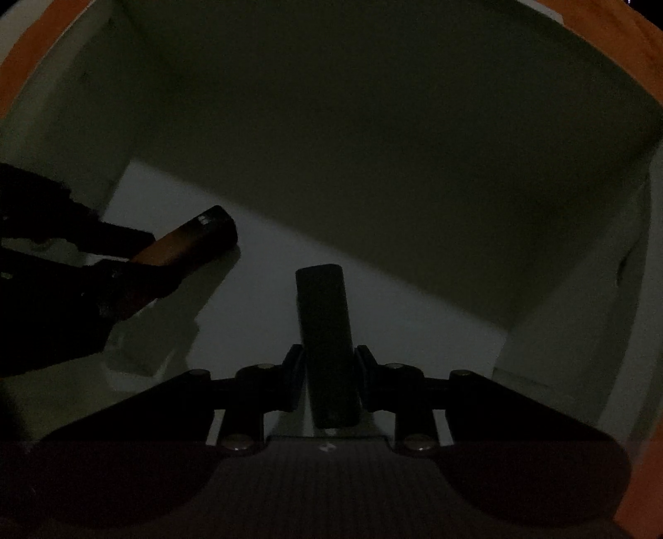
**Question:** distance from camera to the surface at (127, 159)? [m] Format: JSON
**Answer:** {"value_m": 0.214}

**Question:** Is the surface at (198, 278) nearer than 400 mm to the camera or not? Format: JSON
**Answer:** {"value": true}

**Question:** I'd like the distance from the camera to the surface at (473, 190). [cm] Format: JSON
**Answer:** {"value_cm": 17.9}

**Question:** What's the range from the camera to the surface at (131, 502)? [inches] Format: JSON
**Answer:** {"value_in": 1.4}

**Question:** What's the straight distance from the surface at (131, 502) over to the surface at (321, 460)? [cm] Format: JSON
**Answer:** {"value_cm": 3.8}

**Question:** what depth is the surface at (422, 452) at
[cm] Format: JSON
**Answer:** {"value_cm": 5.5}

